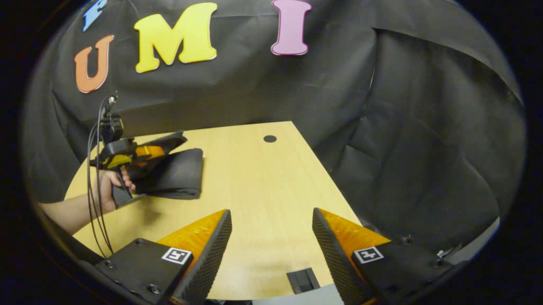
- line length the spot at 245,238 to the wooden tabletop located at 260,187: 0.186 metres
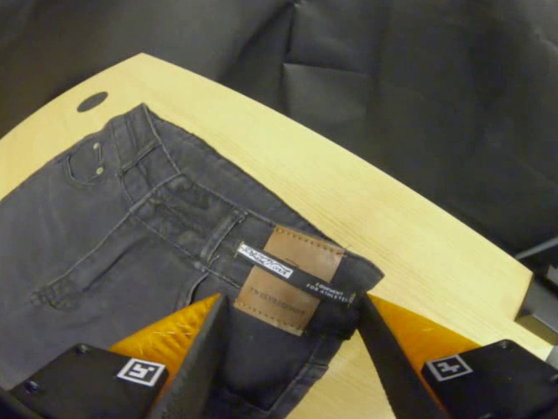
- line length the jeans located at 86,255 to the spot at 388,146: 0.785 metres
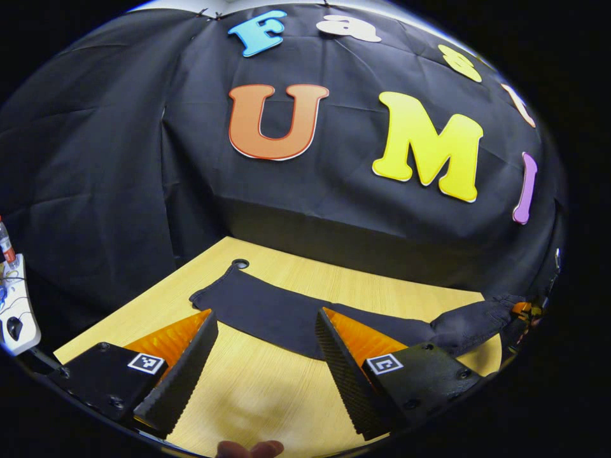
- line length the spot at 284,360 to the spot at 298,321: 0.111 metres
